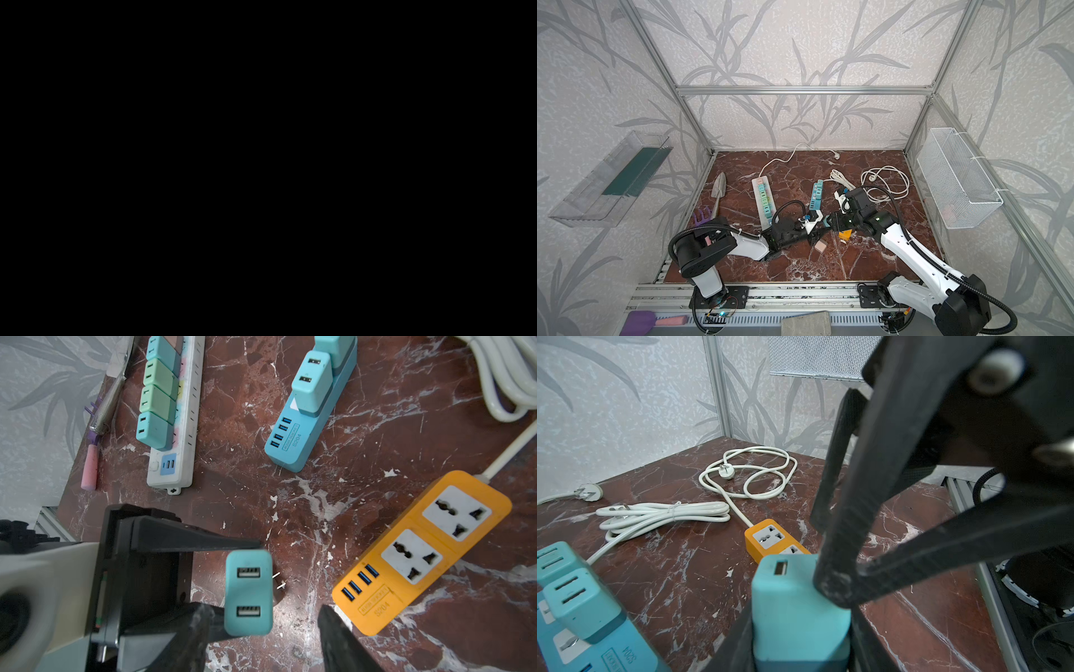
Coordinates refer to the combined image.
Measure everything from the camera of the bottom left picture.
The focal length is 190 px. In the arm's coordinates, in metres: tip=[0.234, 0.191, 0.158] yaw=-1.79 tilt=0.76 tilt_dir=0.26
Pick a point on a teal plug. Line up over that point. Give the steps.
Teal plug: pixel (248, 597)
Where the gripper would land: (265, 612)
Gap right in the image: about -0.008 m
Gap up in the image: about 0.007 m
Image right, in the arm's axes = (cos(yaw), sin(yaw)) = (cos(-1.79), sin(-1.79)) = (-0.217, -0.976)
Image up, in the arm's axes = (-sin(yaw), cos(yaw)) = (0.976, -0.217)
Move = gap right * image right + gap up * image up = -0.008 * (-0.217, -0.976) + 0.007 * (0.976, -0.217) = (0.009, 0.006) m
Target = tip + move = (0.234, 0.191) + (0.009, 0.006) = (0.243, 0.197) m
Length of the move = sqrt(0.009^2 + 0.006^2) = 0.011 m
Lined up before moving (within 0.02 m)? 0.011 < 0.02, so yes
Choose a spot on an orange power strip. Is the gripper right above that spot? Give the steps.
Orange power strip: pixel (375, 609)
Where the gripper would land: (265, 612)
Gap right in the image: about 0.060 m
Gap up in the image: about -0.022 m
Image right, in the arm's axes = (cos(yaw), sin(yaw)) = (cos(-1.79), sin(-1.79)) = (-0.217, -0.976)
Image up, in the arm's axes = (-sin(yaw), cos(yaw)) = (0.976, -0.217)
Move = gap right * image right + gap up * image up = 0.060 * (-0.217, -0.976) + (-0.022) * (0.976, -0.217) = (-0.034, -0.054) m
Target = tip + move = (0.234, 0.191) + (-0.034, -0.054) = (0.200, 0.137) m
Length of the move = sqrt((-0.034)^2 + (-0.054)^2) = 0.064 m
Lined up (within 0.02 m)? 0.064 >= 0.02, so no
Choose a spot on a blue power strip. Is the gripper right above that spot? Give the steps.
Blue power strip: pixel (293, 449)
Where the gripper would land: (265, 612)
Gap right in the image: about -0.012 m (measured in the arm's xy plane; from this camera angle, the point appears right of the landing spot)
Gap up in the image: about 0.140 m
Image right, in the arm's axes = (cos(yaw), sin(yaw)) = (cos(-1.79), sin(-1.79)) = (-0.217, -0.976)
Image up, in the arm's axes = (-sin(yaw), cos(yaw)) = (0.976, -0.217)
Move = gap right * image right + gap up * image up = -0.012 * (-0.217, -0.976) + 0.140 * (0.976, -0.217) = (0.139, -0.019) m
Target = tip + move = (0.234, 0.191) + (0.139, -0.019) = (0.373, 0.172) m
Length of the move = sqrt(0.139^2 + (-0.019)^2) = 0.140 m
Lined up (within 0.02 m)? 0.140 >= 0.02, so no
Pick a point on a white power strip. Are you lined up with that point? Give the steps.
White power strip: pixel (189, 423)
Where the gripper would land: (265, 612)
Gap right in the image: about -0.191 m
Gap up in the image: about 0.222 m
Image right, in the arm's axes = (cos(yaw), sin(yaw)) = (cos(-1.79), sin(-1.79)) = (-0.217, -0.976)
Image up, in the arm's axes = (-sin(yaw), cos(yaw)) = (0.976, -0.217)
Move = gap right * image right + gap up * image up = -0.191 * (-0.217, -0.976) + 0.222 * (0.976, -0.217) = (0.258, 0.138) m
Target = tip + move = (0.234, 0.191) + (0.258, 0.138) = (0.492, 0.329) m
Length of the move = sqrt(0.258^2 + 0.138^2) = 0.293 m
Lined up (within 0.02 m)? 0.293 >= 0.02, so no
